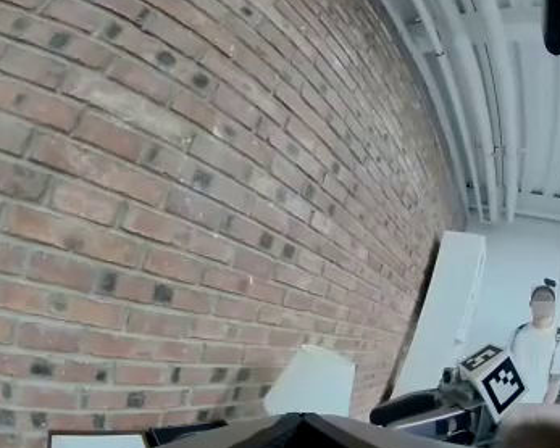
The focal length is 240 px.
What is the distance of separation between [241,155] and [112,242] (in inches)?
12.48

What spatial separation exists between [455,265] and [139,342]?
1645 mm

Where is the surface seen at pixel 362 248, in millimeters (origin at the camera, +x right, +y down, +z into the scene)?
(312, 87, 895)

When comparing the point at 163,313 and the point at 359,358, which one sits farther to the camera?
the point at 359,358

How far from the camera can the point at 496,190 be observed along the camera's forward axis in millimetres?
1712

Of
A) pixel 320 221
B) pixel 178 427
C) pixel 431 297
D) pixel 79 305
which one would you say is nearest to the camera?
pixel 79 305

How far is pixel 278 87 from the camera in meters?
0.613

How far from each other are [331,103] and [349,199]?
0.307m

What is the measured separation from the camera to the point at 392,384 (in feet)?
4.394

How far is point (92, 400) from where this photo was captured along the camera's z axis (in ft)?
1.078

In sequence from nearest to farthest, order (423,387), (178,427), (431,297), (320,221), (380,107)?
(178,427), (320,221), (380,107), (423,387), (431,297)

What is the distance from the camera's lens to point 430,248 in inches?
57.61

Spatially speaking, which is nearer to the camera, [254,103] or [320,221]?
[254,103]

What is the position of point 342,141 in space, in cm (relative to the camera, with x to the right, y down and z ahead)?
(19.7, -27.3, 78.7)

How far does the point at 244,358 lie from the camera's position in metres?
0.566

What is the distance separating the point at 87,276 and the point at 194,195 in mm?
247

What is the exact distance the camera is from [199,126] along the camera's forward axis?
0.491 meters

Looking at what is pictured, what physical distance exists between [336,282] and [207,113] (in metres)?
0.628

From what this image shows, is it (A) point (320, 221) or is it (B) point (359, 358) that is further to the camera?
(B) point (359, 358)

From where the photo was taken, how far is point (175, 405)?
1.433 feet

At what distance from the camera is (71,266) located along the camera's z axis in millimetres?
342

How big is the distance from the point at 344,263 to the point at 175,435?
2.371 ft

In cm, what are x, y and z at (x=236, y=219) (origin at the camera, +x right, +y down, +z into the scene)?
(-9.7, -1.0, 55.3)
